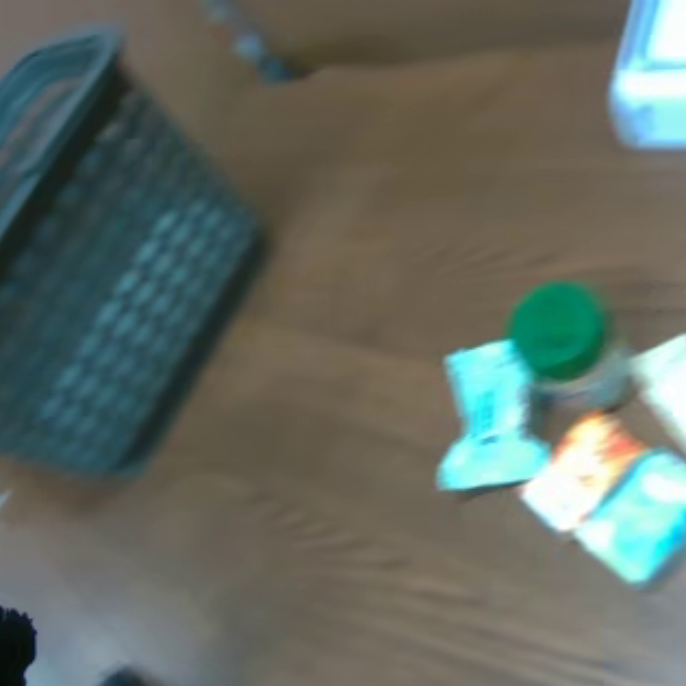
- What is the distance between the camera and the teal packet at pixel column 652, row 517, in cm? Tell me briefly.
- Estimated at 43 centimetres.
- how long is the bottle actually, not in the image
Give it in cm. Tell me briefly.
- It measures roughly 9 centimetres.
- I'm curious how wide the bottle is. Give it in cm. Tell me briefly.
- 6 centimetres wide.
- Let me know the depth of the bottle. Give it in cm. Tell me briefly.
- Maybe 45 centimetres.
